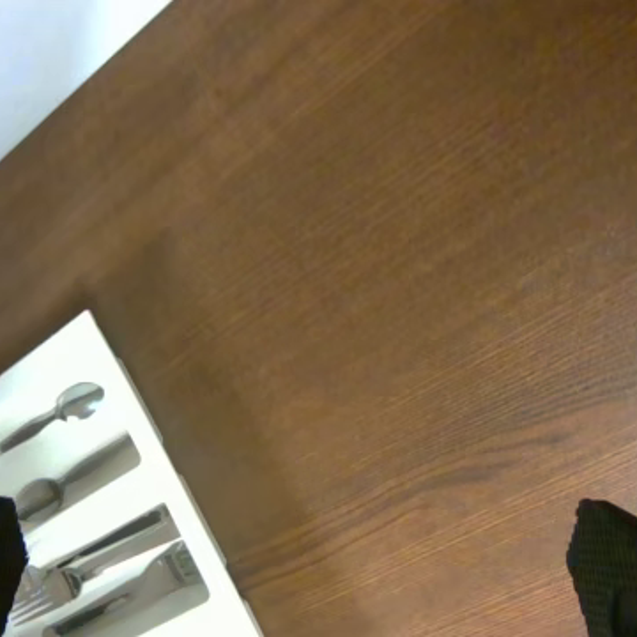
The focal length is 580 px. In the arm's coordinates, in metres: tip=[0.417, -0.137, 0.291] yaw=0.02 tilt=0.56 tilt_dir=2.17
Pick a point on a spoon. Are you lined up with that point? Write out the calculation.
Spoon: at (76, 404)
Where the gripper would land: (439, 382)
Gap right in the picture ≈ -0.284 m
Gap up in the picture ≈ -0.028 m
Picture right, in the arm's axes = (cos(yaw), sin(yaw)) = (cos(0.02), sin(0.02)) = (1.000, 0.020)
Picture up, in the arm's axes = (-sin(yaw), cos(yaw)) = (-0.020, 1.000)
Move = gap right * picture right + gap up * picture up = -0.284 * (1.000, 0.020) + (-0.028) * (-0.020, 1.000) = (-0.283, -0.034) m
Target = tip + move = (0.417, -0.137) + (-0.283, -0.034) = (0.134, -0.171) m
Distance to move = sqrt((-0.283)^2 + (-0.034)^2) = 0.285 m
Lined up (within 0.02 m)? 0.285 >= 0.02, so no
